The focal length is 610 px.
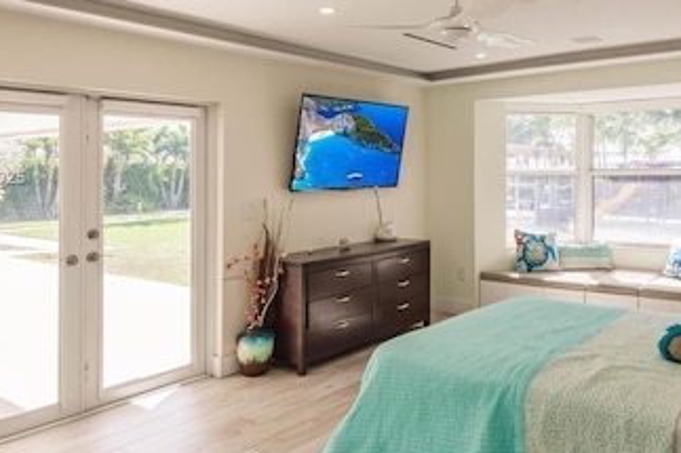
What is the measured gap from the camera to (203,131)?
15.1 ft

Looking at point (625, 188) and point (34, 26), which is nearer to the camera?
point (34, 26)

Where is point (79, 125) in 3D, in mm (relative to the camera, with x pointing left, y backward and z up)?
(1548, -3951, 632)

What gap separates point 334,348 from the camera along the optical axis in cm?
482

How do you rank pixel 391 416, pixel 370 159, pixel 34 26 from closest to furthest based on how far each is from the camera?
pixel 391 416 < pixel 34 26 < pixel 370 159

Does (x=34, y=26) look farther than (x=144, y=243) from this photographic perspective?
No

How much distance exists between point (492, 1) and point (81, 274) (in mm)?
2954

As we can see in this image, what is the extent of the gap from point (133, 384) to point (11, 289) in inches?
39.3

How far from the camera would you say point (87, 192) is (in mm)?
4037

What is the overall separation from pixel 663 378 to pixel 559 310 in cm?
122

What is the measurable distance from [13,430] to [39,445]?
26 cm

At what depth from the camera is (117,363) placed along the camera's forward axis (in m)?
4.30

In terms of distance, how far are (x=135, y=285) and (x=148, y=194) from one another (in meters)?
0.61

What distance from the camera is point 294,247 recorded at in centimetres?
504

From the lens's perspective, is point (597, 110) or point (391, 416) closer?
point (391, 416)

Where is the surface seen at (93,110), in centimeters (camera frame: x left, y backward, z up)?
(149, -401, 73)

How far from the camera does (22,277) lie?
386 centimetres

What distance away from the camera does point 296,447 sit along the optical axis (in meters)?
3.44

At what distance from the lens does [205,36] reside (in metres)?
4.05

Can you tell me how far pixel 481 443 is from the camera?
8.12 ft

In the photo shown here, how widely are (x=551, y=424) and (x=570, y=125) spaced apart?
14.2 ft

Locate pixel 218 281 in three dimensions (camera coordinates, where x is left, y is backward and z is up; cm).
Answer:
(84, -462, -37)

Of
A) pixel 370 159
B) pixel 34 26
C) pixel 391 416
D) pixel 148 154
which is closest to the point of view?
pixel 391 416
